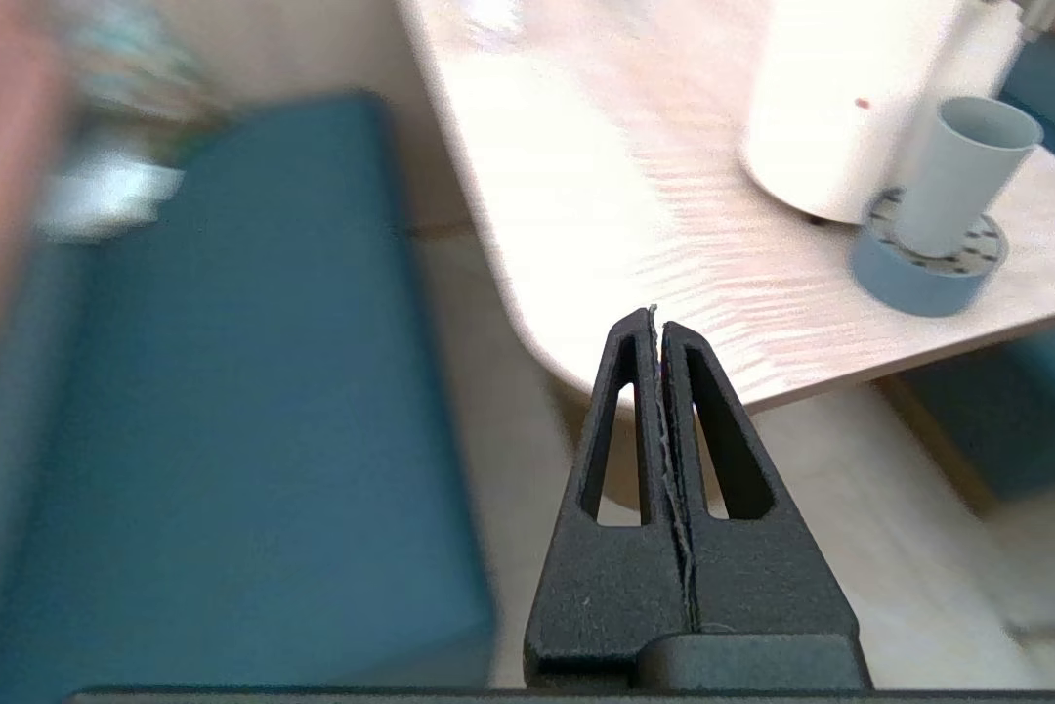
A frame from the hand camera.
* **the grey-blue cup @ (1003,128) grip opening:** 6 centimetres.
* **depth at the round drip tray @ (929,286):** 52 centimetres.
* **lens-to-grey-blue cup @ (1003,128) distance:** 45 centimetres.
